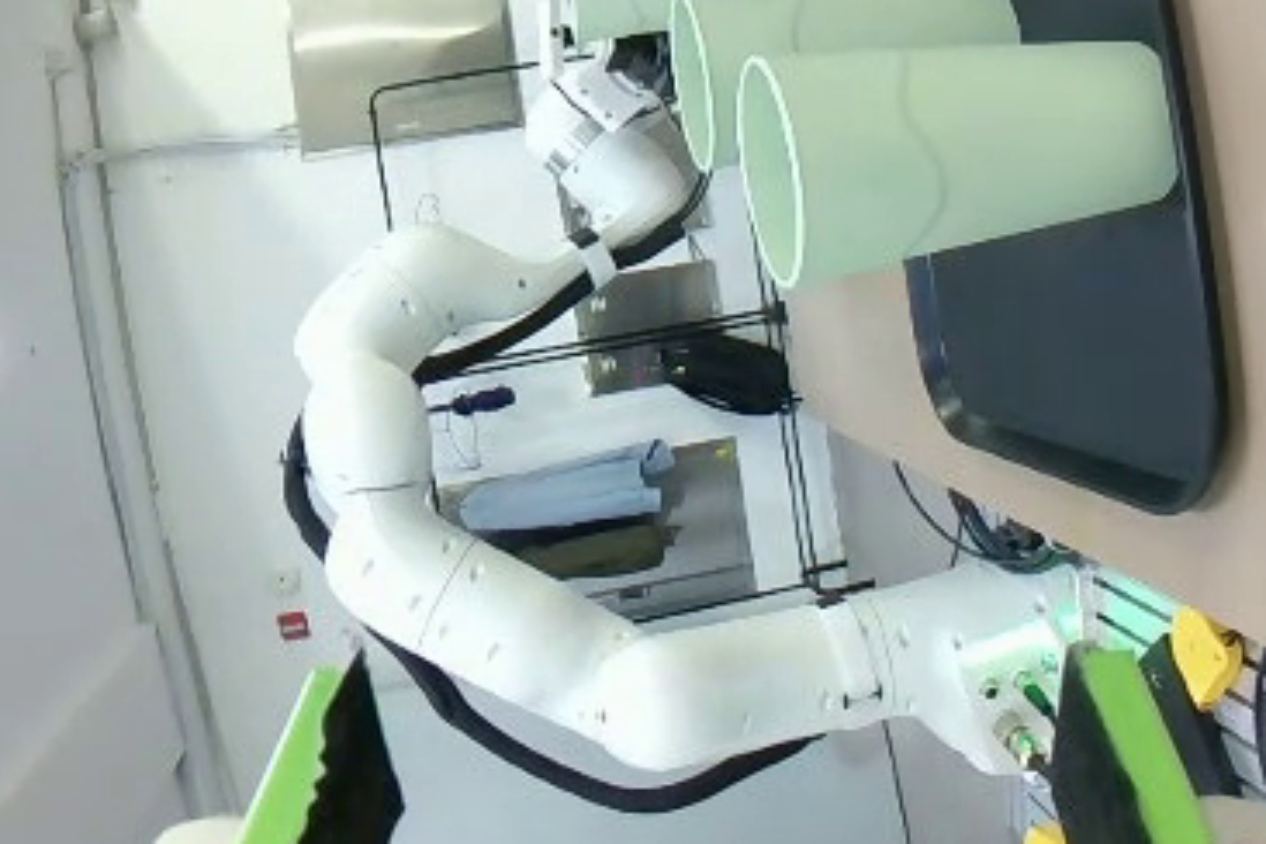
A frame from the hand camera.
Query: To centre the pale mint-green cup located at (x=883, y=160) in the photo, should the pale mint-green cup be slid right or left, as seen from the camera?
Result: Left
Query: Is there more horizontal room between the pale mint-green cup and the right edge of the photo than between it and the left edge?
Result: No
